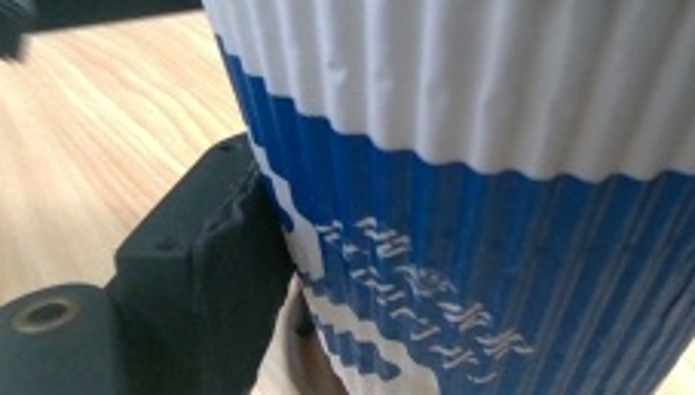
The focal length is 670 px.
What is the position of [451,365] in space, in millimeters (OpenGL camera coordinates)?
(11, -18, -73)

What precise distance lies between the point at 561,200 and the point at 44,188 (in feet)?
1.17

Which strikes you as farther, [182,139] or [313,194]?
[182,139]

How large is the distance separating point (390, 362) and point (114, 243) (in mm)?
274

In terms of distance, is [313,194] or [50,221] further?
[50,221]

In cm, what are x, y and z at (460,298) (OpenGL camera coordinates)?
(1.1, -1.0, -6.5)

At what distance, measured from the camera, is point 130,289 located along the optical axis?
0.07 meters

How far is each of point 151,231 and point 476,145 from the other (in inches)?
1.50

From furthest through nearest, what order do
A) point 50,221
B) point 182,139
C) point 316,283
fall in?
point 182,139 → point 50,221 → point 316,283

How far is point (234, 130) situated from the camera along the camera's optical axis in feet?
1.38

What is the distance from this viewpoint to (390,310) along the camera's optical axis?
70mm

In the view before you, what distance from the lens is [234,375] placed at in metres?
0.08

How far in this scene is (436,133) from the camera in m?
0.05

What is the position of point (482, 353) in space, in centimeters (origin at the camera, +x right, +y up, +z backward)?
(1.4, -1.6, -7.0)

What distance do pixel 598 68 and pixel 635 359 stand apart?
0.04 meters

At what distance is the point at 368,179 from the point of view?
0.06 m

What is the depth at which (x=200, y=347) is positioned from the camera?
2.84 inches

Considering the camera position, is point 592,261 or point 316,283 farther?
point 316,283

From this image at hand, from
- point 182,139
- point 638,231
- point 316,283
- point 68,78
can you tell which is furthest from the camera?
point 68,78

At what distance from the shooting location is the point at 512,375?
7.2cm

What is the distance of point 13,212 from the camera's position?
0.35 metres

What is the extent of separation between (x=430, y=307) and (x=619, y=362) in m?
0.02
